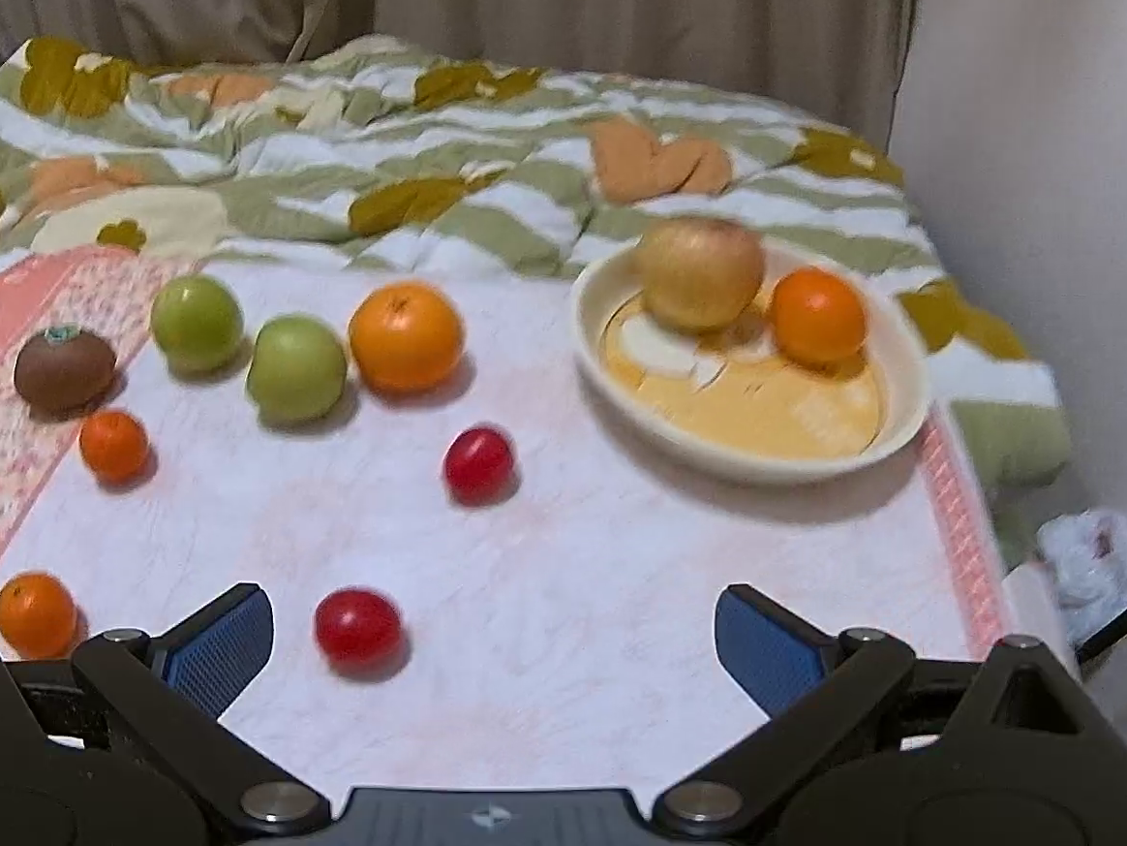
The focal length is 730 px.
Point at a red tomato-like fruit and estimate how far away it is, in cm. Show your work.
Position in the image: (480, 460)
Endpoints: (444, 476), (513, 453)
Span in pixels = √((513 − 444)² + (476 − 453)²) = 73 px
Actual span ≈ 3.1 cm
Distance = focal length × actual span ÷ span in pixels = 730 × 3.1 ÷ 73 = 31.0 cm
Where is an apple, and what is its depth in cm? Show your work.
Position in the image: (297, 373)
Endpoints: (286, 424), (310, 316)
Span in pixels = √((310 − 286)² + (424 − 316)²) = 111 px
Actual span ≈ 5.4 cm
Distance = focal length × actual span ÷ span in pixels = 730 × 5.4 ÷ 111 = 35.5 cm
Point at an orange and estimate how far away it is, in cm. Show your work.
Position in the image: (406, 329)
Endpoints: (353, 355), (461, 319)
Span in pixels = √((461 − 353)² + (355 − 319)²) = 114 px
Actual span ≈ 5.6 cm
Distance = focal length × actual span ÷ span in pixels = 730 × 5.6 ÷ 114 = 35.9 cm
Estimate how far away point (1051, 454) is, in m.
0.483
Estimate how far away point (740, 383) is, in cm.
36.8
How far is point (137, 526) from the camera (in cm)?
30.9
